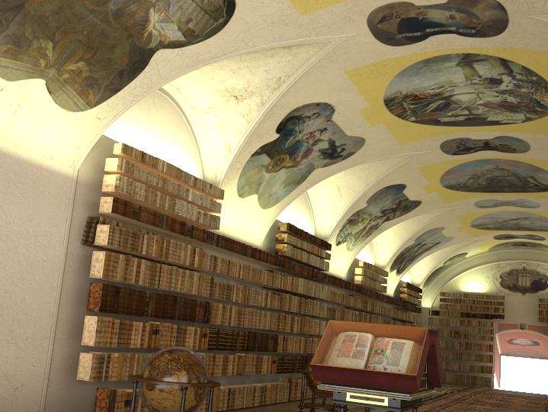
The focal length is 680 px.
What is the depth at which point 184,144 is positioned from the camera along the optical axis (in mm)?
14932

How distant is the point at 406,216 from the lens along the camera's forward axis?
85.2 ft

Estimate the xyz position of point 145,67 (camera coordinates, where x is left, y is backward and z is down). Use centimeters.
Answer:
(218, -1140, -234)

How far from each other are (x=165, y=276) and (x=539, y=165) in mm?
12716

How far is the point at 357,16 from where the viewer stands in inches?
474

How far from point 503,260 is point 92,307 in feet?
99.2

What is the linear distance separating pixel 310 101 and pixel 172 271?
4.85 m

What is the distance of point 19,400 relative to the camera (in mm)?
10308

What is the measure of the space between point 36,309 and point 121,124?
395 cm

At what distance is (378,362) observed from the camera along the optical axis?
25.6ft

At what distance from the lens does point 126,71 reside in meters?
11.2

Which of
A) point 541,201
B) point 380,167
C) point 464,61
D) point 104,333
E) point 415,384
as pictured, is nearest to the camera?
point 415,384

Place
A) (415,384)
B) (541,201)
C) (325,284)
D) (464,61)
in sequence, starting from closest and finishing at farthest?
(415,384) < (464,61) < (325,284) < (541,201)

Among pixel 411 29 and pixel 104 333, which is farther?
pixel 411 29

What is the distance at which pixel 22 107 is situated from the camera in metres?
10.1

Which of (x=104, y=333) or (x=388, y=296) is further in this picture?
(x=388, y=296)

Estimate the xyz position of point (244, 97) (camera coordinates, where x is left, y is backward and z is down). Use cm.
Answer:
(63, -1436, -231)

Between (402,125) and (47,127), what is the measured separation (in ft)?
31.9

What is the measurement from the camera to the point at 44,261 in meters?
10.8

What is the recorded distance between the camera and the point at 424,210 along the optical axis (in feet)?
85.9

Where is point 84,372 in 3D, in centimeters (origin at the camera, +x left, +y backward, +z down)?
(313, -1114, 276)

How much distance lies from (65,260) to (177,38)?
4.15m

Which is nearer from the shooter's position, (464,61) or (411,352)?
(411,352)
